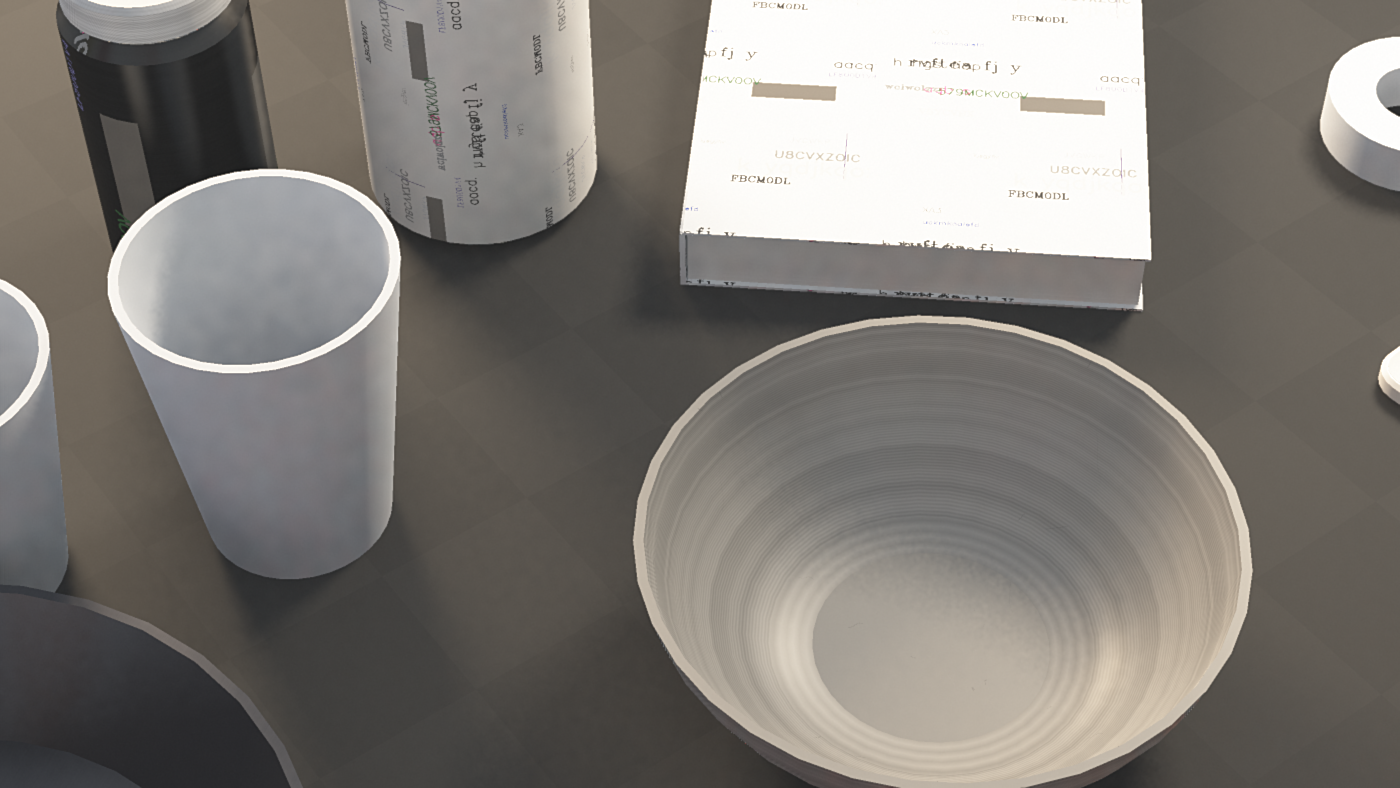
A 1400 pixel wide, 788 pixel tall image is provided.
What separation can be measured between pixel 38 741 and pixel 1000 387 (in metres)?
0.316

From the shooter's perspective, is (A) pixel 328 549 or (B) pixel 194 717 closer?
(B) pixel 194 717

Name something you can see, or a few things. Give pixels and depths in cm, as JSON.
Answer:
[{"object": "cup", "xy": [259, 299], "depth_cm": 81.5}]

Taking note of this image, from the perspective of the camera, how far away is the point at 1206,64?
3.233 ft

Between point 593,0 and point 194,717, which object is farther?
point 593,0

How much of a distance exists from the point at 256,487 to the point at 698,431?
135 mm

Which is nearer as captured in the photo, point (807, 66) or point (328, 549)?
point (328, 549)

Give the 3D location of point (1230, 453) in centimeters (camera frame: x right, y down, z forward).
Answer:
(17.5, 2.0, 85.0)

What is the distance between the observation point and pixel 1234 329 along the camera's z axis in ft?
2.918

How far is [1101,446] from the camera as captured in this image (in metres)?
0.808

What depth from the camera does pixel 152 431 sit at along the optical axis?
861mm

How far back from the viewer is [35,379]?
749mm

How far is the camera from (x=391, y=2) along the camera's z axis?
841 mm

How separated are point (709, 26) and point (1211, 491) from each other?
29.6 centimetres

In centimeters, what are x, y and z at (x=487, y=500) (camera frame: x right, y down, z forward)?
(-6.9, 3.5, 84.0)

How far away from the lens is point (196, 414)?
29.58 inches

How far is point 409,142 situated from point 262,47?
0.141 meters

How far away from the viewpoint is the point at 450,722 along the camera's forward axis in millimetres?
780
